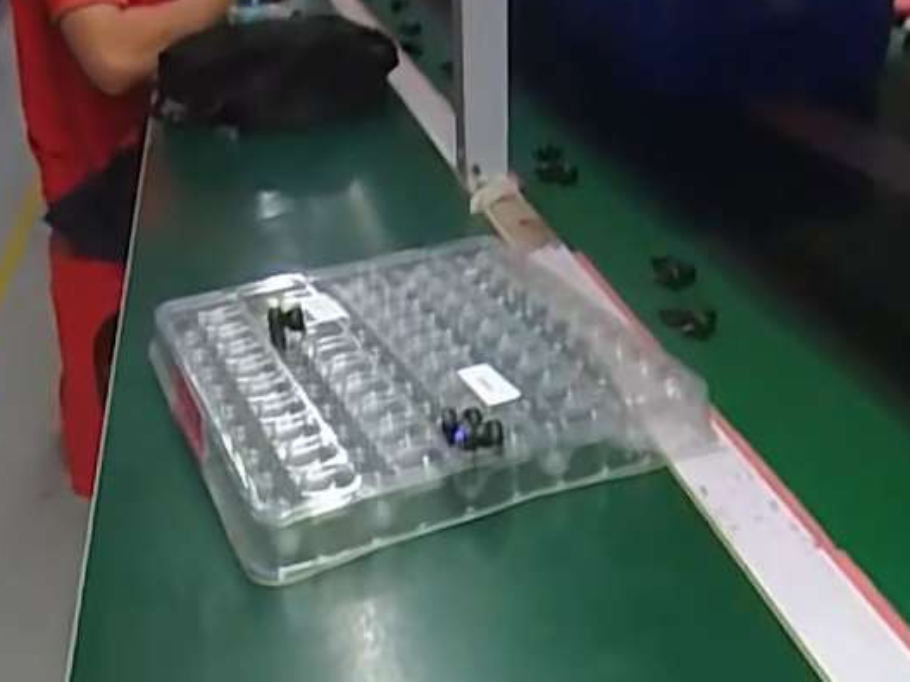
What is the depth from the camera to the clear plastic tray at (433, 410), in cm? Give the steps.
Edges: (218, 517), (690, 370)
True size across the view ≈ 30.1 cm
Size in the image = √((690 − 218)² + (517 − 370)²) = 494 px
Focal length ≈ 1010 px
Distance = focal length × true size / size in the image = 1010 × 30.1 / 494 = 61.5 cm
